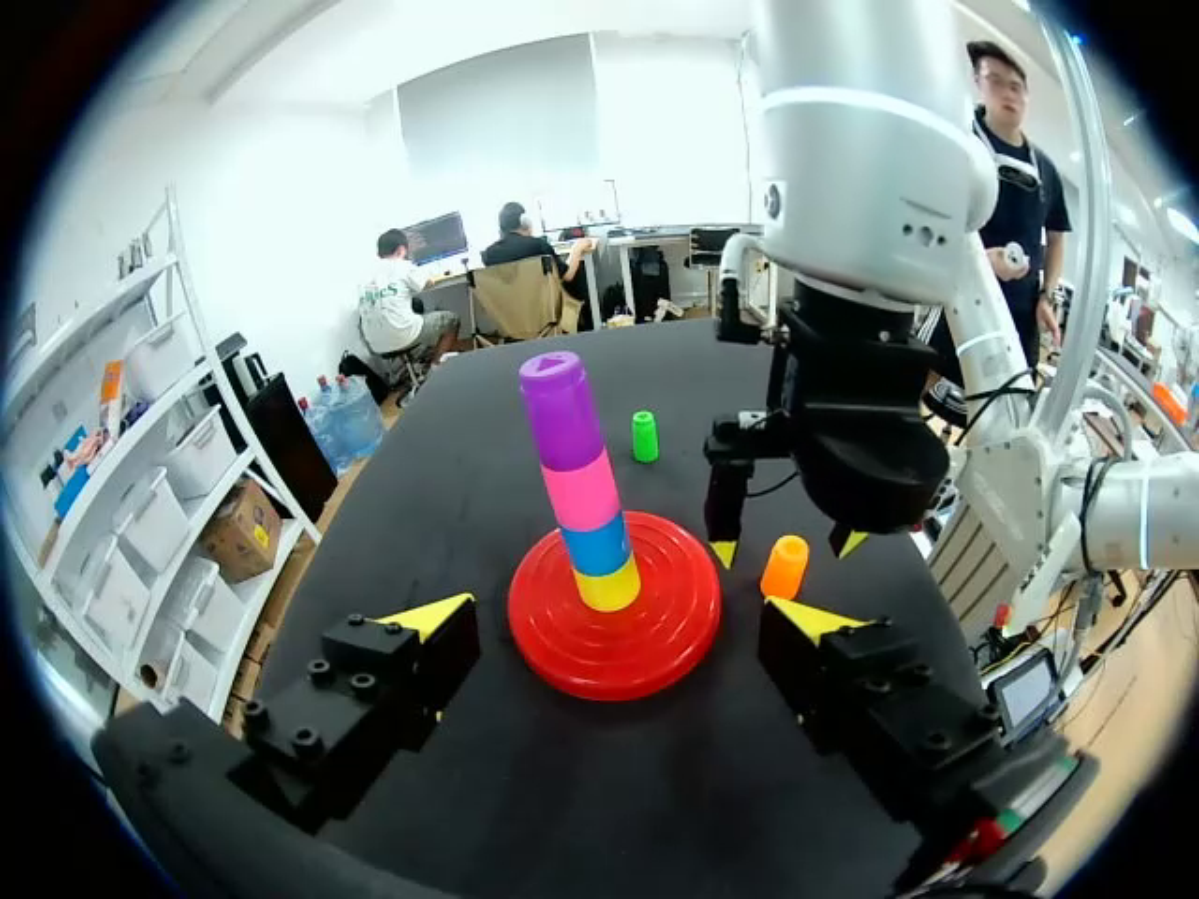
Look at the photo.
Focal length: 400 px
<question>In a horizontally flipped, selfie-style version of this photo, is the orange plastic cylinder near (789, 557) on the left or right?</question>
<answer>Left</answer>
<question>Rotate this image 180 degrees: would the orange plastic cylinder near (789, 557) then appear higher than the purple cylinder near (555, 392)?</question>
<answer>Yes</answer>
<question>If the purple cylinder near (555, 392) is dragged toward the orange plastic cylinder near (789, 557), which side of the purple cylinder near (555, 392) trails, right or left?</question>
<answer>Left</answer>
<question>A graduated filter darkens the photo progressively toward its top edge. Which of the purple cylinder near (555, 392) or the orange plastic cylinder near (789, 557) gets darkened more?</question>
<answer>The purple cylinder</answer>
